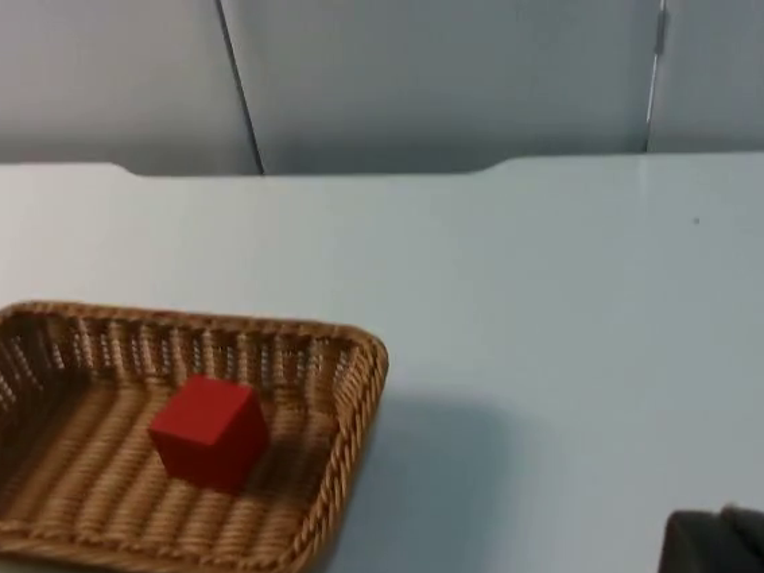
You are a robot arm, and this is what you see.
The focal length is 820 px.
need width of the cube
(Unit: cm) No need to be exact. 7cm
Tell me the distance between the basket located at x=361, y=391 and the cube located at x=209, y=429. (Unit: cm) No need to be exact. 10cm
